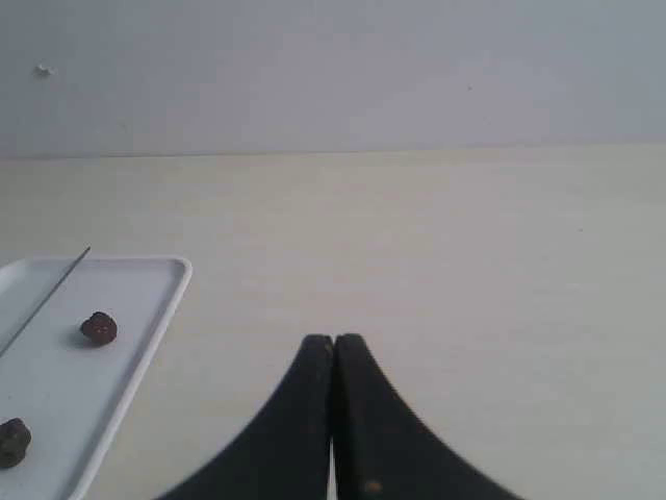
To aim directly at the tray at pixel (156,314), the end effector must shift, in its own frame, down.
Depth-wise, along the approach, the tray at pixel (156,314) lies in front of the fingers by 277 millimeters.
